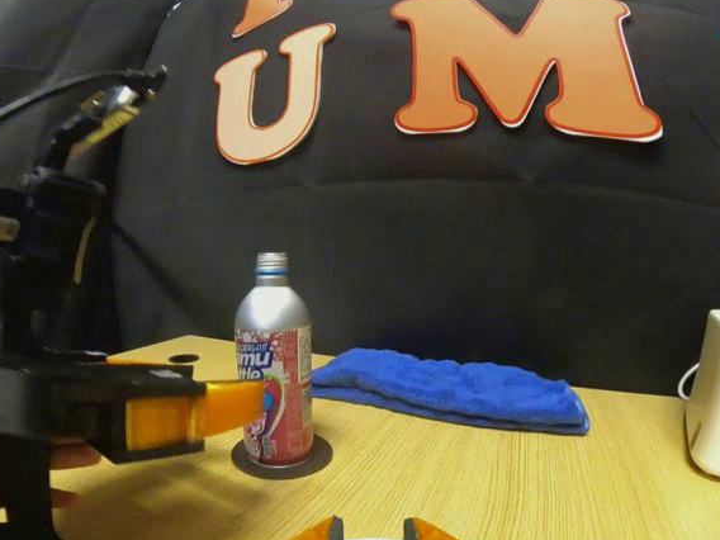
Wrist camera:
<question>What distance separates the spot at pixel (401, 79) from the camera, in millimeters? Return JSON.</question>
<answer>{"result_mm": 587}</answer>
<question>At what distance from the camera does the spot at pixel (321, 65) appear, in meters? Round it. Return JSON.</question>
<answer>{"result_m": 0.66}</answer>
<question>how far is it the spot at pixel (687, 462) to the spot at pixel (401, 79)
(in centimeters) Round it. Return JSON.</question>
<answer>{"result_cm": 70}</answer>
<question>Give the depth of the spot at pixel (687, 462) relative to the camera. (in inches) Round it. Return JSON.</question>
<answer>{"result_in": 11}</answer>
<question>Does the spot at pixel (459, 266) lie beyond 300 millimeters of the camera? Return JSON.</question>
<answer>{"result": true}</answer>
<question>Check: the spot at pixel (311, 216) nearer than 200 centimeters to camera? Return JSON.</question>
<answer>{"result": true}</answer>
